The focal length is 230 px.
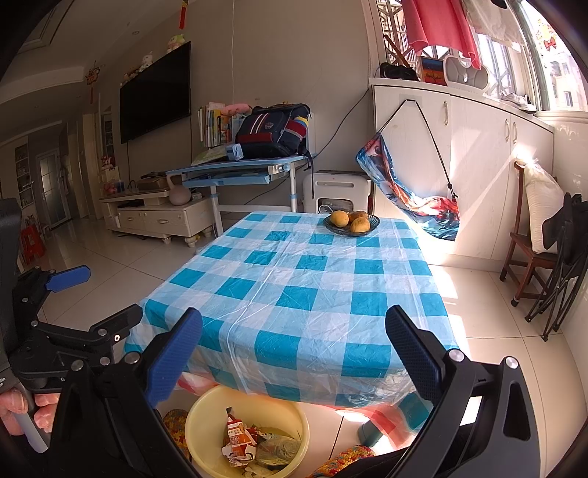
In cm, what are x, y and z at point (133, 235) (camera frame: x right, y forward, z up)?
(-160.4, 184.6, 11.2)

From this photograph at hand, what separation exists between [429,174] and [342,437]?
111.8 cm

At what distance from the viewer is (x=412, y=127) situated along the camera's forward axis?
2.822 ft

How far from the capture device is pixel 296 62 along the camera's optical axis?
107.0 cm

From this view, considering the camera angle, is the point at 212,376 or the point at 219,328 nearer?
the point at 219,328

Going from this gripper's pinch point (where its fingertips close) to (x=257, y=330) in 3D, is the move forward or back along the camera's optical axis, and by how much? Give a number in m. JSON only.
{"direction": "forward", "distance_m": 0.146}

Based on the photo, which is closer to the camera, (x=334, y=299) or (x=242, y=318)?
(x=242, y=318)

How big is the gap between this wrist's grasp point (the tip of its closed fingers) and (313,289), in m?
0.232

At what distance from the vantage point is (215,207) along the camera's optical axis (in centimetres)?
147.8

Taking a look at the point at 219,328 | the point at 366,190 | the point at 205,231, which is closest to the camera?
the point at 219,328

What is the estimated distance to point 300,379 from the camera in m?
0.260

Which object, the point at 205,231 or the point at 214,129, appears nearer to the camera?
the point at 214,129

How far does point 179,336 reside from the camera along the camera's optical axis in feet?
0.279

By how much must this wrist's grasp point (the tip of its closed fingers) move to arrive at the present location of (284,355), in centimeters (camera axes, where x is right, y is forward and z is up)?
(-1.3, 11.9, -9.4)

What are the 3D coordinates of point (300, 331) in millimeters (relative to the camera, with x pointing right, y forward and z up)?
(8, 270, -107)

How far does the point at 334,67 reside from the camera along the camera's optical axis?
1.022 meters

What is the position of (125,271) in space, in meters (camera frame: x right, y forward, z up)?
(-1.162, 1.231, -0.173)

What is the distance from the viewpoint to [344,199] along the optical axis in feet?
3.744

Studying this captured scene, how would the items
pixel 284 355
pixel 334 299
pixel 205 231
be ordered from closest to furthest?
1. pixel 284 355
2. pixel 334 299
3. pixel 205 231

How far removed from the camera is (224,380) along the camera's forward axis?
0.325 metres

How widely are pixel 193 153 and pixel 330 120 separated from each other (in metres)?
1.120

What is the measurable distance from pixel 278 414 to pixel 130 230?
6.917ft

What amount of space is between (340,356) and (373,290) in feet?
0.456

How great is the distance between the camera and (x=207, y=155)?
116.7 cm

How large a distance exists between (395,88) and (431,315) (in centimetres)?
104.8

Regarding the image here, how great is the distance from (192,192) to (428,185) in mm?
1544

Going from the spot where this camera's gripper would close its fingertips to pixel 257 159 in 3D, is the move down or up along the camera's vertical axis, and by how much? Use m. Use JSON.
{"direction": "up", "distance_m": 0.431}
